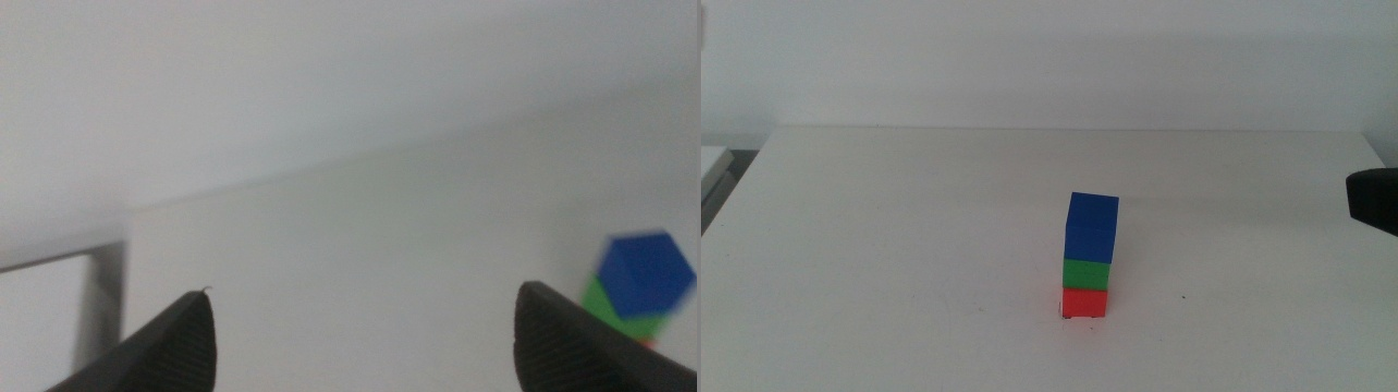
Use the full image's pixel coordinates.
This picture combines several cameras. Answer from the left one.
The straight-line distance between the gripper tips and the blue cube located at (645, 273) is 37.7 centimetres.
